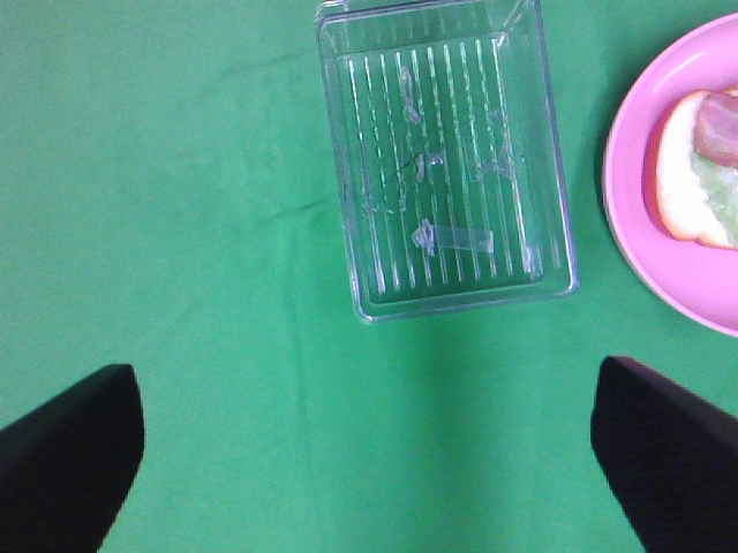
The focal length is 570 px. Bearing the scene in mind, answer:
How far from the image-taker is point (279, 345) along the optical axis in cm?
38.9

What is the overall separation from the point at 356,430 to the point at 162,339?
0.483 feet

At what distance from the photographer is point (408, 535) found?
38.6cm

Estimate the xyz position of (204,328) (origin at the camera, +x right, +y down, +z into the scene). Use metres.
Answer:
(-0.111, 0.053, 0.391)

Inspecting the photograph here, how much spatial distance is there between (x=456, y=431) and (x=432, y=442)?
0.017 m

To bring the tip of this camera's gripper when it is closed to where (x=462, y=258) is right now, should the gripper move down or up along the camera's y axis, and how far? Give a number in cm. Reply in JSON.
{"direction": "up", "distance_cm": 2.7}

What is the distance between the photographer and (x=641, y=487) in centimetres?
10.4

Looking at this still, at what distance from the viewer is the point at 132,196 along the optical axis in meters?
0.394

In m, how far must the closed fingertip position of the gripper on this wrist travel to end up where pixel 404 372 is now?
0.272

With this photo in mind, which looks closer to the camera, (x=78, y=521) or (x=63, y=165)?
(x=78, y=521)

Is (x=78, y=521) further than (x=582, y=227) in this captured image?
No

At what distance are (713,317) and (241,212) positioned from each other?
1.029 ft

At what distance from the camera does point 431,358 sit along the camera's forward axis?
1.268ft

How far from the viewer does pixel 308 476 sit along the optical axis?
38.8 cm

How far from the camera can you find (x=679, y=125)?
0.358m

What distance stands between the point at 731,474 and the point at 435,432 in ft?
1.046

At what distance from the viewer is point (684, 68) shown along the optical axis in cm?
36.8

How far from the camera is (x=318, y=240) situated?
38.9 centimetres

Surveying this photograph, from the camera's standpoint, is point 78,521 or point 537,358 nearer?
point 78,521

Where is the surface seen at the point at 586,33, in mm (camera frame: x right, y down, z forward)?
(147, -146, 385)

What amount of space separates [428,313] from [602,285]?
0.119 m

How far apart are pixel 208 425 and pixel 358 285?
0.141 m

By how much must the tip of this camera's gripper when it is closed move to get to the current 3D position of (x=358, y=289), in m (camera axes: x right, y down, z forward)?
(-0.006, -0.006, 0.254)

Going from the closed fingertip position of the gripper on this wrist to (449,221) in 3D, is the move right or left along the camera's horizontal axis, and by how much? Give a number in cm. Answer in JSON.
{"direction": "right", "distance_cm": 5.6}

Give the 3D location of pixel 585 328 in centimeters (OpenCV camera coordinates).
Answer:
(14.7, 5.2, 38.4)
